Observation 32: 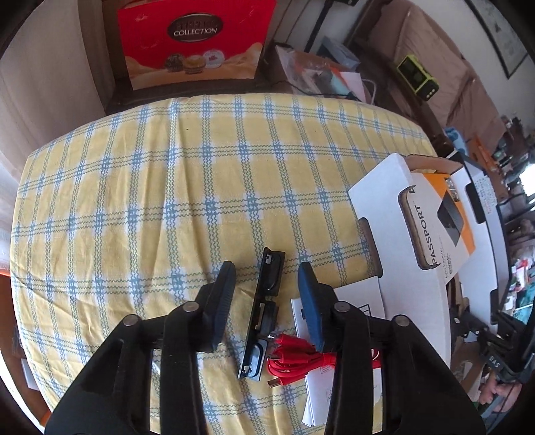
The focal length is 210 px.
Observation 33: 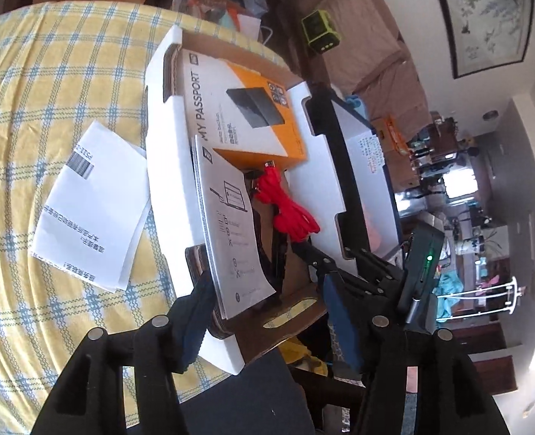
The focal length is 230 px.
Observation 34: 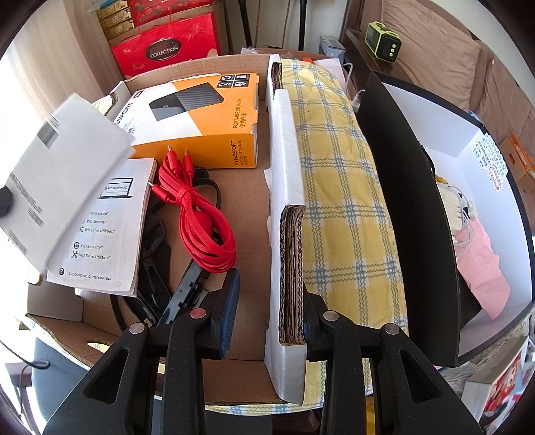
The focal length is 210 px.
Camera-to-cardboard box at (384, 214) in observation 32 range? approx. 13.0 cm
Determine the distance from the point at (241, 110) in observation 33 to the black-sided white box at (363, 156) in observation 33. approx. 51.0 cm
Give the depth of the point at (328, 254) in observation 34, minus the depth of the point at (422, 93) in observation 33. -115.5 cm
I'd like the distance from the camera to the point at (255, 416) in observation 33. approx. 18.2 cm
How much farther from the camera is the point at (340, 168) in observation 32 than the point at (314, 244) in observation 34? 3.8 cm
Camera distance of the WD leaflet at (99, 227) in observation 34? approx. 10.3 cm
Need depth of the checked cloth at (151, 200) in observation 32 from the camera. approx. 12.6 cm
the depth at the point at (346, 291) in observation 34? approx. 12.5 cm
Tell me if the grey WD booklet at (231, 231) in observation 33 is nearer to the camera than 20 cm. yes
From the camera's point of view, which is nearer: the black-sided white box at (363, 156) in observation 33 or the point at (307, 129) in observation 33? the point at (307, 129) in observation 33
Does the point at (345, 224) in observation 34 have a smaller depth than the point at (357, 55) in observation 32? yes
